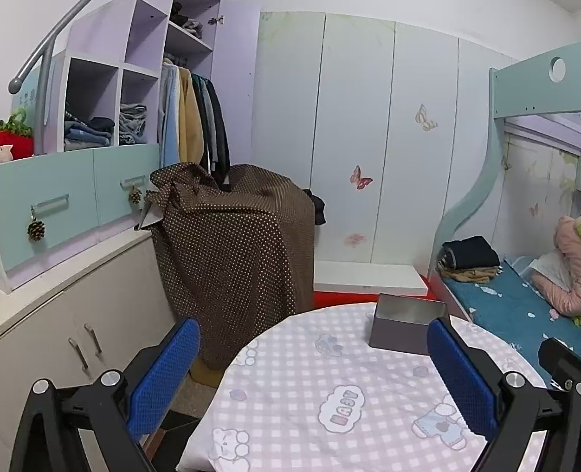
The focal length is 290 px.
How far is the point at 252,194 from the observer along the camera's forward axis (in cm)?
120.4

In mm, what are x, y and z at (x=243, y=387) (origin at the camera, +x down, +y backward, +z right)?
(229, -388, -76)

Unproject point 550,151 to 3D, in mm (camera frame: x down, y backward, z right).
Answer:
(-569, -1216, 1679)

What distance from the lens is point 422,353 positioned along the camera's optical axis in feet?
1.464

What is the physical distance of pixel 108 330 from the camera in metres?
0.666

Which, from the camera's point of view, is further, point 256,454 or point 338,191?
point 338,191

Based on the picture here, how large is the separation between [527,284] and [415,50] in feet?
4.882

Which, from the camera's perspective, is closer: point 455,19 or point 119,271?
point 119,271

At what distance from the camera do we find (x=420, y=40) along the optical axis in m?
1.206

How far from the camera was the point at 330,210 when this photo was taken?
62.60 inches

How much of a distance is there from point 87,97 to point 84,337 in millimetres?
793

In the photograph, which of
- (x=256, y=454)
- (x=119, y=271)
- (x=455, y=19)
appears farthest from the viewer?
(x=455, y=19)

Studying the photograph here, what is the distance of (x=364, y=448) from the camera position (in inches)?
10.97

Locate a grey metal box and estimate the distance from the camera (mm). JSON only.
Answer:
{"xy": [401, 332], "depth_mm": 452}

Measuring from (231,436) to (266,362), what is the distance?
6.30 inches

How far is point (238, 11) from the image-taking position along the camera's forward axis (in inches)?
47.86

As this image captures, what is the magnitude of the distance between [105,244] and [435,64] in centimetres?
176.8

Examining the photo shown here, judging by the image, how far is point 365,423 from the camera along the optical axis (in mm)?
319

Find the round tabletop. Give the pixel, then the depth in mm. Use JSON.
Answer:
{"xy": [303, 442], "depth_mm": 294}
